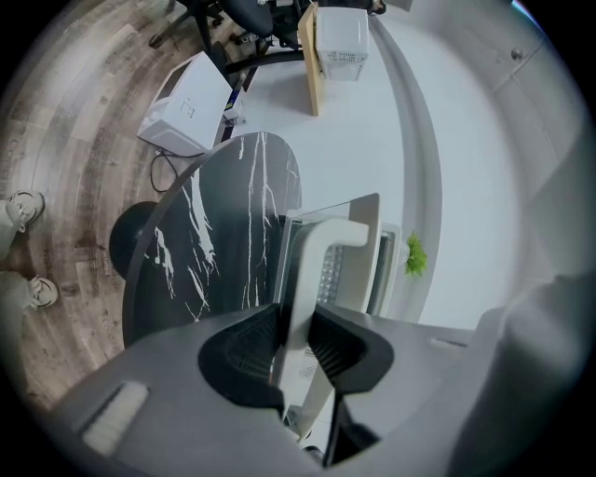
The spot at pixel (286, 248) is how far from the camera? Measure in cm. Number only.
29.8

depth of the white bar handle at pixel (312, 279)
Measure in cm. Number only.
8.6

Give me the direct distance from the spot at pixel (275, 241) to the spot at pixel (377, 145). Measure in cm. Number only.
94.7

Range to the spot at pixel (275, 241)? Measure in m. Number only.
0.318

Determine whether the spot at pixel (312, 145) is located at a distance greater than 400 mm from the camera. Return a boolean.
True

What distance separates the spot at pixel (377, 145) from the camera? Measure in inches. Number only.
29.6

